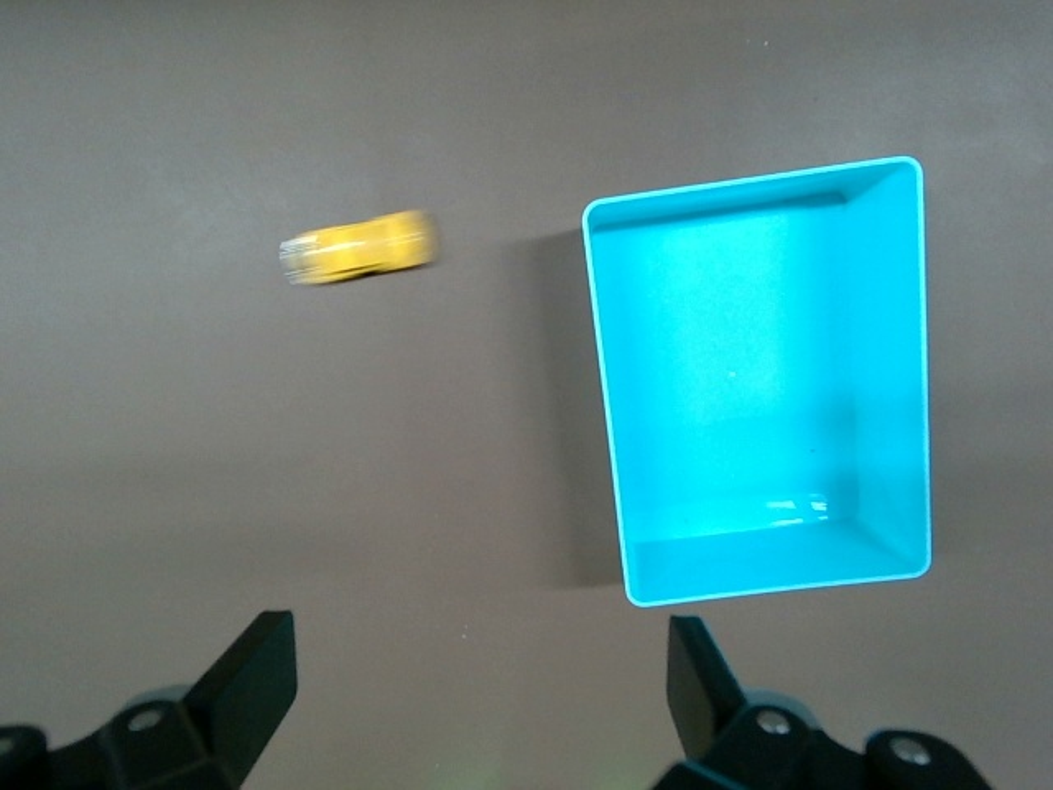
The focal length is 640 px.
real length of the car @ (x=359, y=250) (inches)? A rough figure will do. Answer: 6in
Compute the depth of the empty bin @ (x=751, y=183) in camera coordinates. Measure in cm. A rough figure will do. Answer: 45cm
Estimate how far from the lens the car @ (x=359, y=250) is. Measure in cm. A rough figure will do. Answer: 57cm
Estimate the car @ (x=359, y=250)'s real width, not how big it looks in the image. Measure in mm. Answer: 46mm
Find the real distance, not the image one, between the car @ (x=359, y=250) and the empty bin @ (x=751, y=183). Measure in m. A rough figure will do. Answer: 0.33m
